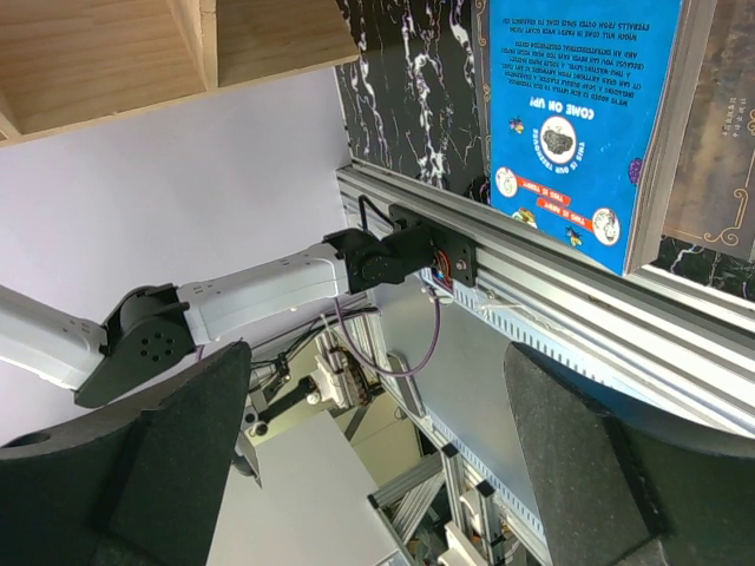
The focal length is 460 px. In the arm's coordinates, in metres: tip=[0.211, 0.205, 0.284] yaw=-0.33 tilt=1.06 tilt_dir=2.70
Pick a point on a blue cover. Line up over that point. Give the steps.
Blue cover: pixel (578, 65)
Spot straight below the gripper: right of the image
Error right in the image ≈ -0.096 m
Error up in the image ≈ 0.028 m
Image right, in the arm's axes = (cos(yaw), sin(yaw)) = (cos(-0.33), sin(-0.33)) = (0.946, -0.324)
Image up, in the arm's axes = (-sin(yaw), cos(yaw)) = (0.324, 0.946)
Move = error right * image right + error up * image up = -0.096 * (0.946, -0.324) + 0.028 * (0.324, 0.946) = (-0.082, 0.058) m
Target = tip + move = (0.211, 0.205) + (-0.082, 0.058) = (0.129, 0.263) m
Distance to move = sqrt((-0.082)^2 + 0.058^2) = 0.100 m
Lined up to begin with (within 0.02 m)? 0.100 >= 0.02, so no
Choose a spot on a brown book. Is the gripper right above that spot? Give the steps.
Brown book: pixel (711, 206)
Spot straight below the gripper: right of the image
Error right in the image ≈ -0.009 m
Error up in the image ≈ -0.023 m
Image right, in the arm's axes = (cos(yaw), sin(yaw)) = (cos(-0.33), sin(-0.33)) = (0.946, -0.324)
Image up, in the arm's axes = (-sin(yaw), cos(yaw)) = (0.324, 0.946)
Move = error right * image right + error up * image up = -0.009 * (0.946, -0.324) + (-0.023) * (0.324, 0.946) = (-0.016, -0.019) m
Target = tip + move = (0.211, 0.205) + (-0.016, -0.019) = (0.195, 0.186) m
Distance to move = sqrt((-0.016)^2 + (-0.019)^2) = 0.025 m
Lined up (within 0.02 m)? 0.025 >= 0.02, so no
